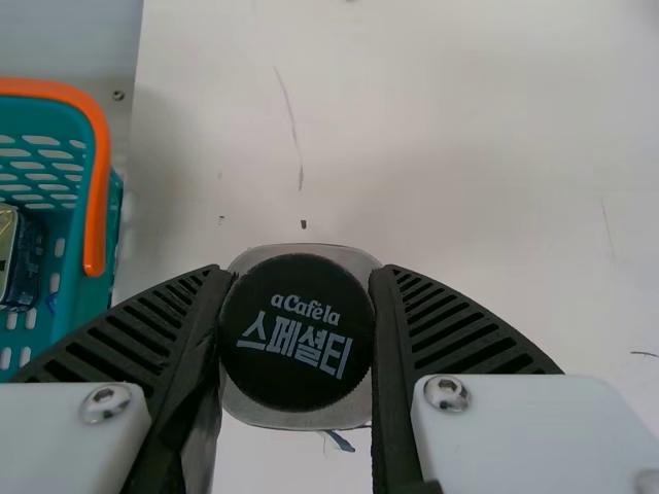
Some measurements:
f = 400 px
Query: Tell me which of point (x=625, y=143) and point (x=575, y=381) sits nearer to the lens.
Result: point (x=575, y=381)
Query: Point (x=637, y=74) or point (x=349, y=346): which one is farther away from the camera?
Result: point (x=637, y=74)
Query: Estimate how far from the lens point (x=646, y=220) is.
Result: approximately 30 cm
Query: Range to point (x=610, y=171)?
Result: approximately 31 cm
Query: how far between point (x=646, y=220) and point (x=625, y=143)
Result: approximately 6 cm
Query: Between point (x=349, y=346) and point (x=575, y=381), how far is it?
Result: approximately 5 cm
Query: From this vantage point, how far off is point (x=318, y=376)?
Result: approximately 9 cm
